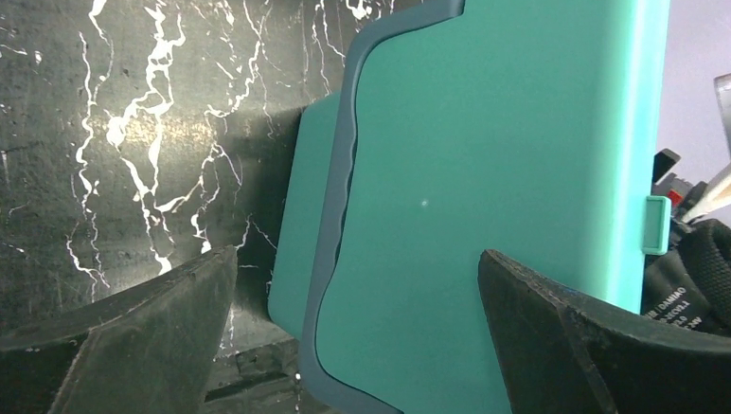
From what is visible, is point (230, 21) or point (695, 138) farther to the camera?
point (695, 138)

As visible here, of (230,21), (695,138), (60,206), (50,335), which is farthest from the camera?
(695,138)

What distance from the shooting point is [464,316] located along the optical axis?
16.2 centimetres

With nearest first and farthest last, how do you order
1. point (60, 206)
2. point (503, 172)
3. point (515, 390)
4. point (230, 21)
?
point (515, 390) < point (503, 172) < point (60, 206) < point (230, 21)

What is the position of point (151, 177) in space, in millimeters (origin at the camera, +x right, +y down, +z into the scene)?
(-163, -22, 307)

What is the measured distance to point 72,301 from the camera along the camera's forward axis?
28.0cm

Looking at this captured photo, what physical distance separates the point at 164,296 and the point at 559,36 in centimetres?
16.2

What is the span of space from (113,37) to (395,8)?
276 millimetres

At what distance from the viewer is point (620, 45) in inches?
5.68

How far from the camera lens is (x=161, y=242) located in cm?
31.2

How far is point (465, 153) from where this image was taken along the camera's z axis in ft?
0.584

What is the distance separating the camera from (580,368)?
0.081 metres

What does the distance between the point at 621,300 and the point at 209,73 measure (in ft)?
1.050

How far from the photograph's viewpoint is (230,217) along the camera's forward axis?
342 mm

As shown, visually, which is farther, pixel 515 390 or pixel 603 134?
pixel 603 134

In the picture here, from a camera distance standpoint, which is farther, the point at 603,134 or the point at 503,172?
the point at 503,172

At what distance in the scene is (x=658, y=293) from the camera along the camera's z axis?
0.196 m

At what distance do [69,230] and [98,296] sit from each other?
0.050m

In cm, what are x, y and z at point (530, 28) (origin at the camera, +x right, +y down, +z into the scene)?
(6.7, -7.3, 16.7)

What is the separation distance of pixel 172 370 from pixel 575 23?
0.176m

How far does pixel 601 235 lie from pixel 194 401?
0.451ft

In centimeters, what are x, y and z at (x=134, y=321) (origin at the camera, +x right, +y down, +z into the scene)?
(-4.7, 2.3, 8.3)

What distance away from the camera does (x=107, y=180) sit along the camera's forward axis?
0.291 meters
